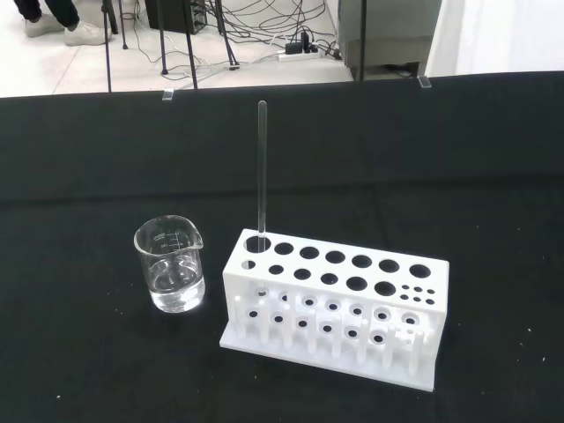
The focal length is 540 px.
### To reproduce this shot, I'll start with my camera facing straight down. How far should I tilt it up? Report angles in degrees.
49

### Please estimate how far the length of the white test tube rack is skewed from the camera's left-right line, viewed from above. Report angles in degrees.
15

